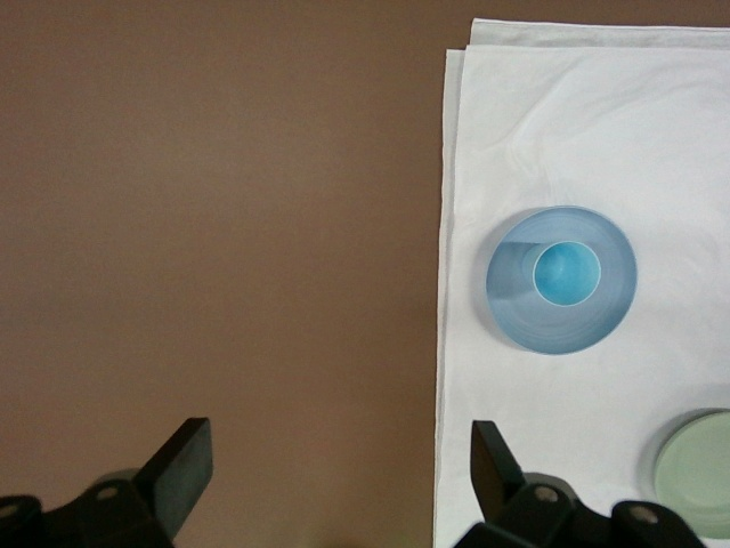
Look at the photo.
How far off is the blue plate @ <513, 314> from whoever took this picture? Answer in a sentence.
The z-distance from the camera to the blue plate @ <513, 314> is 59.1 centimetres.
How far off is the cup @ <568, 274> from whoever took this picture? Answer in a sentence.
The z-distance from the camera to the cup @ <568, 274> is 57.4 centimetres.
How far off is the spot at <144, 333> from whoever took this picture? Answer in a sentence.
The z-distance from the camera to the spot at <144, 333> is 62.4 centimetres.
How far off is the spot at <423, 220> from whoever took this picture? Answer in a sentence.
The z-distance from the camera to the spot at <423, 220> is 58.6 centimetres.
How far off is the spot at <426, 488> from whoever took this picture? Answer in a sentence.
The z-distance from the camera to the spot at <426, 488> is 65.3 centimetres.
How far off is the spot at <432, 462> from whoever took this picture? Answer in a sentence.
The z-distance from the camera to the spot at <432, 462> is 64.6 centimetres.
